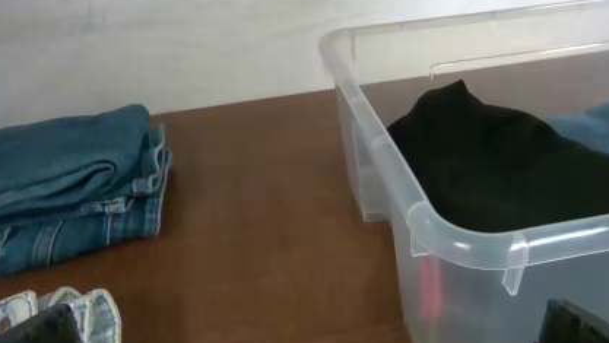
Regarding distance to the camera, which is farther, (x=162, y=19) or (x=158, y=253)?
(x=162, y=19)

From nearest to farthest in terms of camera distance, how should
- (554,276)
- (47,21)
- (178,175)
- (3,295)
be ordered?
(554,276)
(3,295)
(178,175)
(47,21)

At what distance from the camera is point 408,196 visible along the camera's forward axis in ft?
0.63

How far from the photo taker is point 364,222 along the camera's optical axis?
389mm

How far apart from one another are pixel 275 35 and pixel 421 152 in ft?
1.02

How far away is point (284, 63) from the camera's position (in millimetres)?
608

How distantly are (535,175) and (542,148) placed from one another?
35 millimetres

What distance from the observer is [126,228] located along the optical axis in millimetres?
379

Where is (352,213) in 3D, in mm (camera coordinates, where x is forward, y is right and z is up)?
(400, 41, -35)

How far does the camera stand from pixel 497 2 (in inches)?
24.03

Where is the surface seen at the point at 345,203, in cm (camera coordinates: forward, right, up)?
(41.4, 3.6, -2.8)

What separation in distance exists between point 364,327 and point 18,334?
24.9cm

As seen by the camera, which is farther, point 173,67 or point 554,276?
point 173,67

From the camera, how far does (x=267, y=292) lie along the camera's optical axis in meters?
0.33

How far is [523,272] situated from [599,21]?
33.3 centimetres

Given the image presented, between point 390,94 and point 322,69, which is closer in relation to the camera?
point 390,94

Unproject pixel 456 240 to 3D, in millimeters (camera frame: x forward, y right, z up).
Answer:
(167, 54, -24)

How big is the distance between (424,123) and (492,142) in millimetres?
53

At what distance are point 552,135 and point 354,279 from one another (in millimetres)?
180

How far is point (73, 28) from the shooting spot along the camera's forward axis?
1.805ft

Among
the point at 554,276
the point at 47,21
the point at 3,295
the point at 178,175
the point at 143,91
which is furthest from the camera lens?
the point at 143,91

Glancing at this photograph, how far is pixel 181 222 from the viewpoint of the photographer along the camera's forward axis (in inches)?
16.30

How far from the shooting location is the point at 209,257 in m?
0.37
